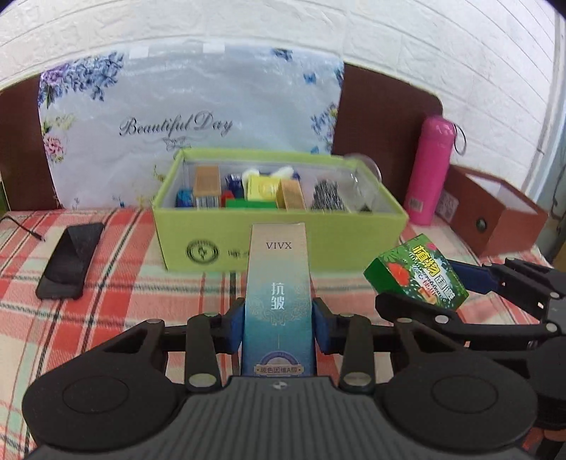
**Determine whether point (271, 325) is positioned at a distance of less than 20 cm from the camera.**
Yes.

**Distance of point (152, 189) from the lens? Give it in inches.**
15.0 in.

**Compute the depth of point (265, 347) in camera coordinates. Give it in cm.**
12.0 cm.

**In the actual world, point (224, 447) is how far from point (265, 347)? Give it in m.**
0.083 m.

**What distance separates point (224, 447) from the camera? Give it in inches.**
1.5 in.

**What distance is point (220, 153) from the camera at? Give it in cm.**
35.9 cm.

